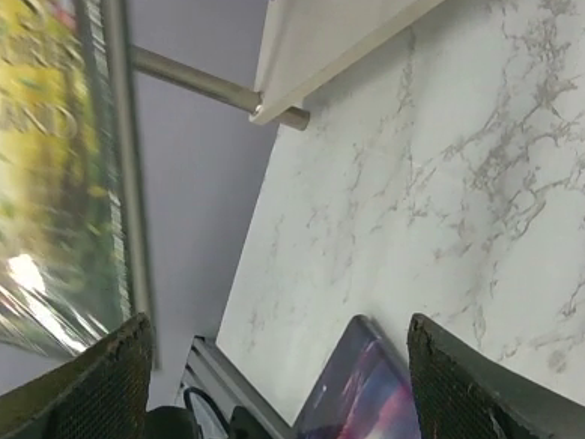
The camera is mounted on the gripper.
Query: Work out how far the spot at (100, 274) is from the camera's viewpoint. (in m) A rough figure will do. Tell me briefly.
Result: The spot at (100, 274) is at a depth of 0.23 m.
Query: Work out how far the spot at (497, 57) is from the camera's viewpoint. (in m) A rough figure will do. Tell me briefly.
Result: The spot at (497, 57) is at a depth of 0.45 m.
Query: Work out how far the spot at (172, 373) is from the camera's viewpoint. (in m) A rough figure will do. Tell me briefly.
Result: The spot at (172, 373) is at a depth of 0.86 m.
Query: Work out how far the spot at (75, 154) is from the camera's viewpoint. (in m) A rough figure will do. Tell me briefly.
Result: The spot at (75, 154) is at a depth of 0.21 m.
Query: Work out how far the spot at (537, 84) is from the camera's viewpoint. (in m) A rough figure will do. Tell me briefly.
Result: The spot at (537, 84) is at a depth of 0.41 m.
